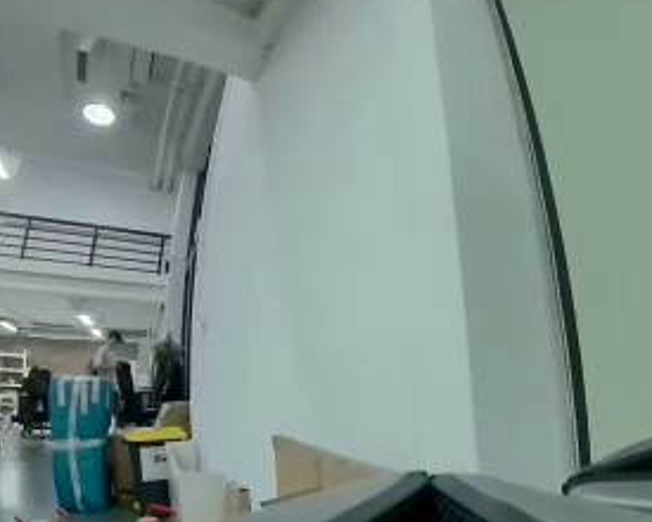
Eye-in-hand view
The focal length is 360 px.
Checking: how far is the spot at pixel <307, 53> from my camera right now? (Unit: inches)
49.6 in
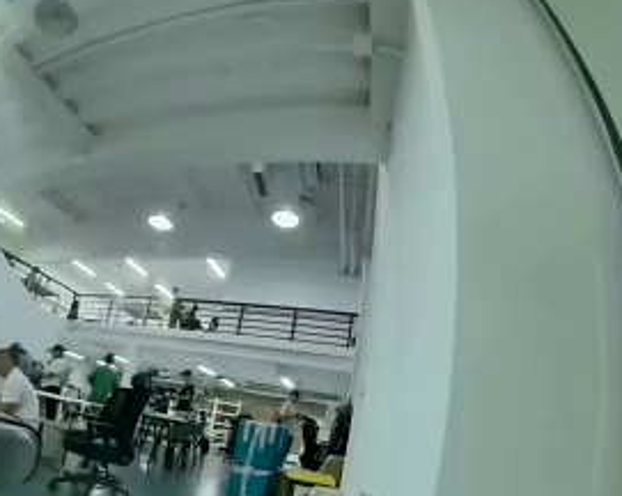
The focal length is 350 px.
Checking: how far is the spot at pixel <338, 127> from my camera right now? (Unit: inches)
81.7 in
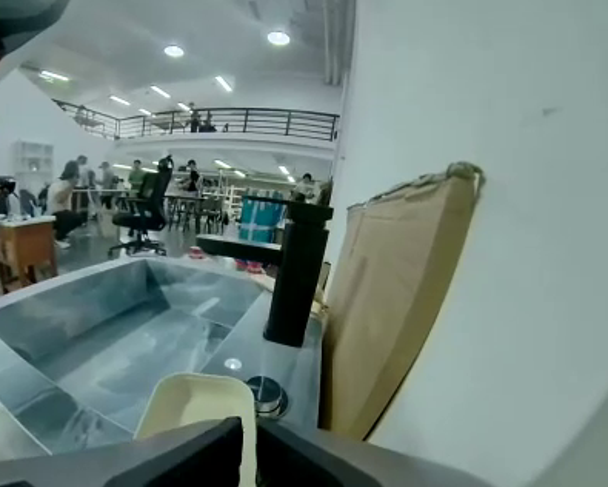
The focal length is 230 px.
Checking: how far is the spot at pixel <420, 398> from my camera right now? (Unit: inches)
4.2 in
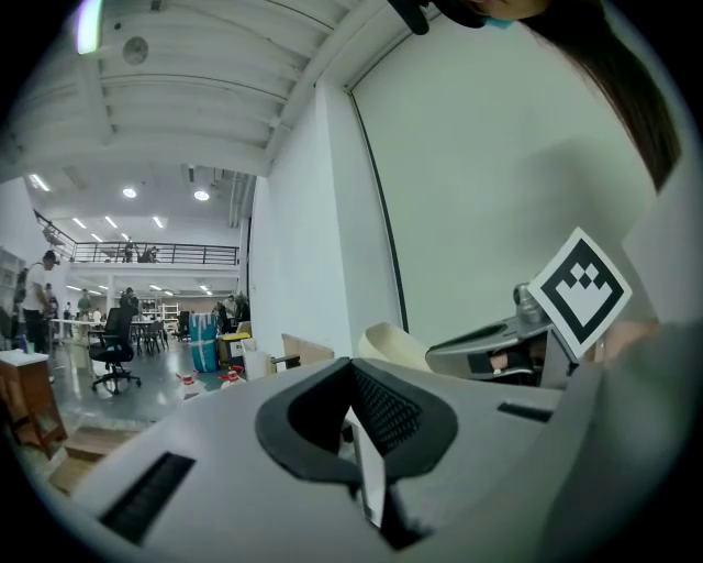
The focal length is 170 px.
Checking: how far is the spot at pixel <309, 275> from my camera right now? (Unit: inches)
27.2 in
